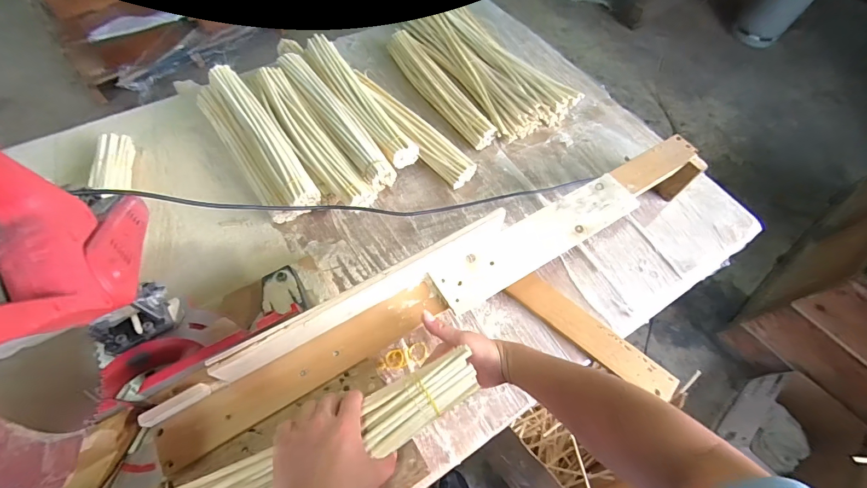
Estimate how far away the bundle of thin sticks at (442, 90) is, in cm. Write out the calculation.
Endpoints: (391, 38), (489, 146)
Physical size ~ 34.3 cm
Apparent size = sqrt((489 - 391)**2 + (146 - 38)**2) = 146 px
Focal length ~ 380 px
Depth = focal length * physical size / apparent size = 380 * 34.3 / 146 = 89.3 cm
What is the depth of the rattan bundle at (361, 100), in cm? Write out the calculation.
Endpoints: (309, 38), (413, 164)
Physical size ~ 34.2 cm
Apparent size = sqrt((413 - 309)**2 + (164 - 38)**2) = 163 px
Depth = focal length * physical size / apparent size = 380 * 34.2 / 163 = 79.7 cm
